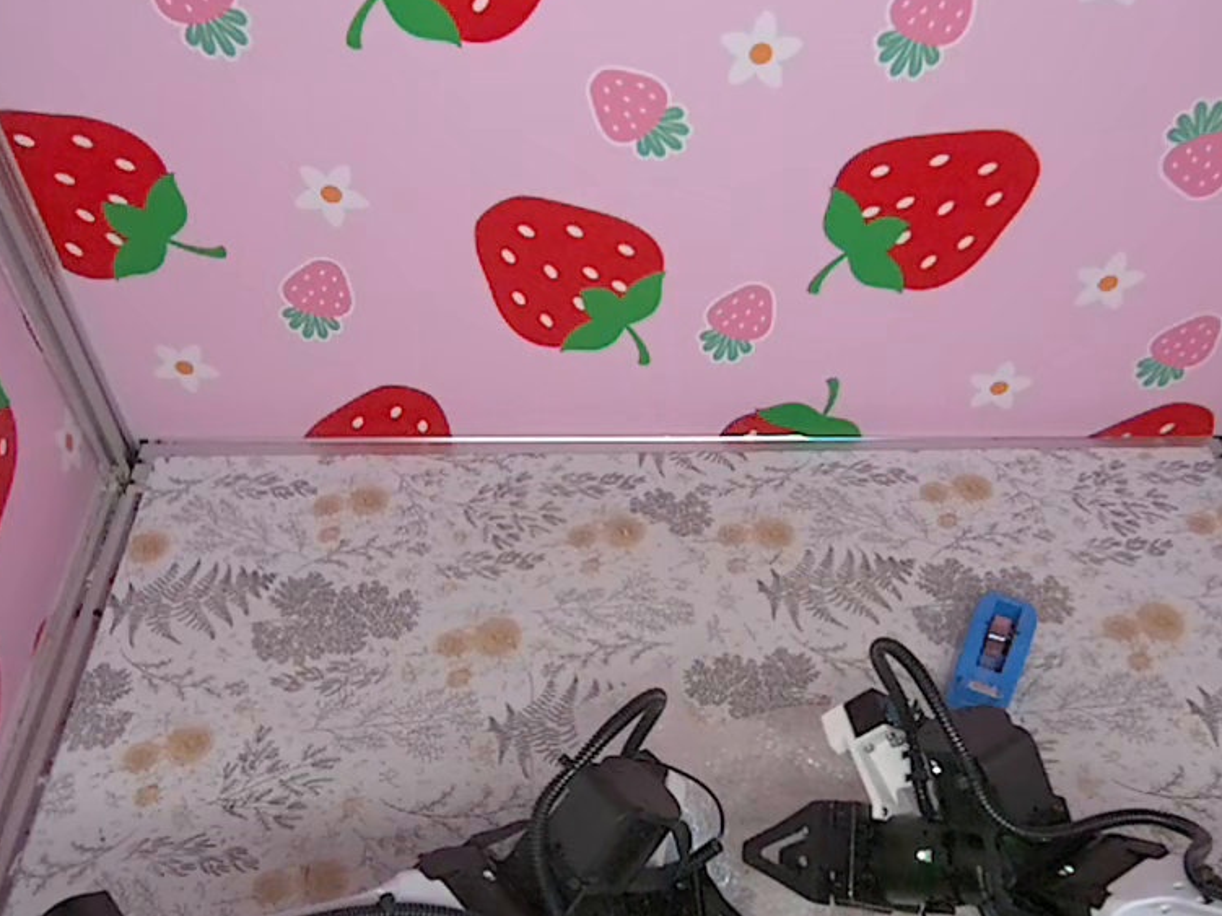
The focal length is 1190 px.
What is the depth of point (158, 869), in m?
0.947
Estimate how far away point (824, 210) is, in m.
1.075
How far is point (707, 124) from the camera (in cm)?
100.5
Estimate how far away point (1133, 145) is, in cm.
102.9
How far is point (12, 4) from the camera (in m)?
0.917
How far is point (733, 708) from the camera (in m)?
1.045
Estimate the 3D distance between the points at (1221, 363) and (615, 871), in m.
0.884
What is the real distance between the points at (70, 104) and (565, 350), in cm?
48.1
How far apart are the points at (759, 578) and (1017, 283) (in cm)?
37.2
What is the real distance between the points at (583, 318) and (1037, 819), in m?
0.664
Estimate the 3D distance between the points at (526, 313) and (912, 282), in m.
0.371
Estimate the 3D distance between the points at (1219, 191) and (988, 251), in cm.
20.0
